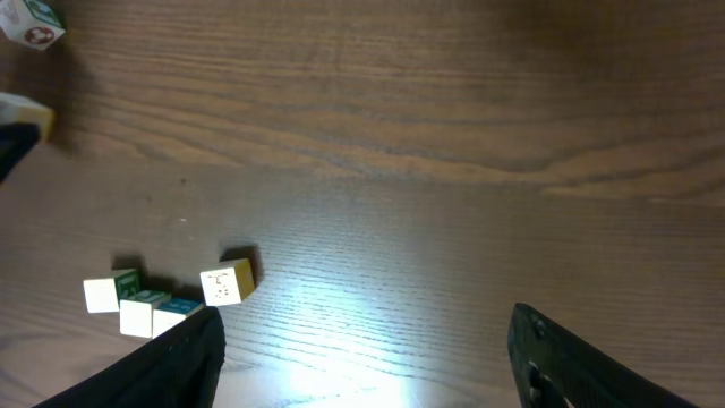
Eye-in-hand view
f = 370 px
1. does the block at (107, 289) fall within 20cm of gripper tips
Reply YES or NO.
NO
